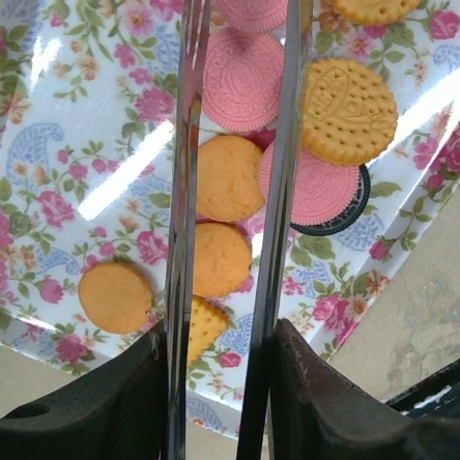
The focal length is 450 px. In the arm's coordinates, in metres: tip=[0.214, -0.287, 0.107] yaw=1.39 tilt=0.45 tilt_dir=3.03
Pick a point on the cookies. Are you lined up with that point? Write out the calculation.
Cookies: at (347, 110)
Spot straight below the gripper: (241, 240)
Error right in the picture ≈ 0.045 m
Error up in the picture ≈ 0.065 m
Picture right, in the arm's axes = (cos(yaw), sin(yaw)) = (cos(1.39), sin(1.39)) = (0.180, 0.984)
Picture up, in the arm's axes = (-sin(yaw), cos(yaw)) = (-0.984, 0.180)
Move = error right × picture right + error up × picture up = 0.045 × (0.180, 0.984) + 0.065 × (-0.984, 0.180) = (-0.056, 0.056) m
Target = tip + move = (0.214, -0.287) + (-0.056, 0.056) = (0.158, -0.231) m
Length of the move = √((-0.056)² + 0.056²) = 0.079 m
Lined up (within 0.02 m)? 0.079 ≥ 0.02, so no
